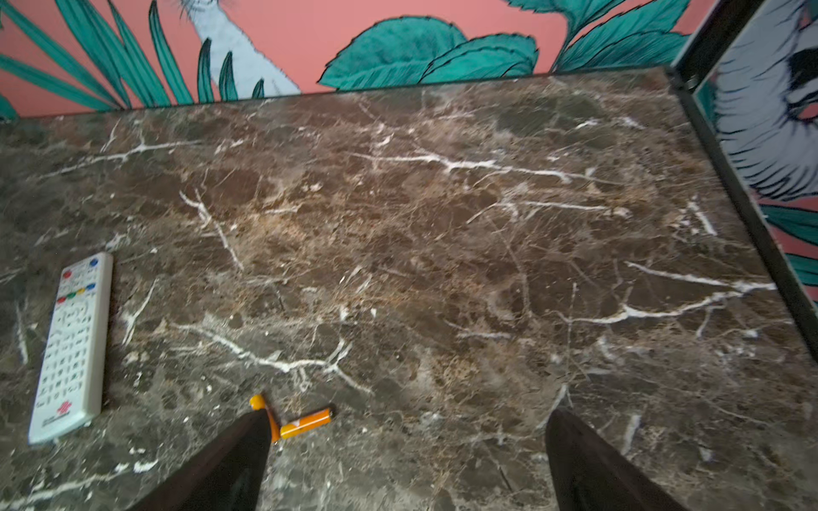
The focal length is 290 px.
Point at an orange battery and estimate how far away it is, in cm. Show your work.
Position in the image: (316, 419)
Endpoints: (280, 433), (332, 413)
Span in pixels = √((332 - 280)² + (433 - 413)²) = 56 px
True span ≈ 4.5 cm
Depth = focal length · true span / span in pixels = 290 · 4.5 / 56 = 23.3 cm
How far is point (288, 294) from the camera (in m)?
0.305
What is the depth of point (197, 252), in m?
0.344
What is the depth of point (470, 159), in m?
0.354
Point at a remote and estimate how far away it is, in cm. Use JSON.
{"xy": [69, 389], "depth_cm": 26.4}
